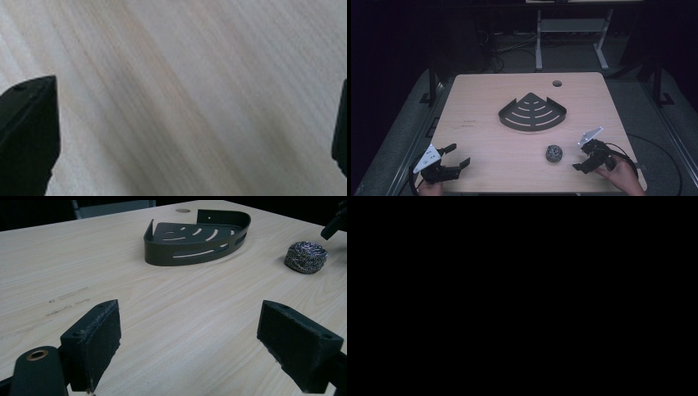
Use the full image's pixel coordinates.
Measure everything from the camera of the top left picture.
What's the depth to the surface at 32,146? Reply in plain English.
The surface at 32,146 appears at a camera distance of 3.1 inches.
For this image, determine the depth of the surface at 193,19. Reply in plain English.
From the viewpoint of this photo, the surface at 193,19 is 5.2 inches away.
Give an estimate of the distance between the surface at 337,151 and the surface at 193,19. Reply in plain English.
The real-world distance between the surface at 337,151 and the surface at 193,19 is approximately 2.7 inches.
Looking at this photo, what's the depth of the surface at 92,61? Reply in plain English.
The distance between the lens and the surface at 92,61 is 5.2 inches.
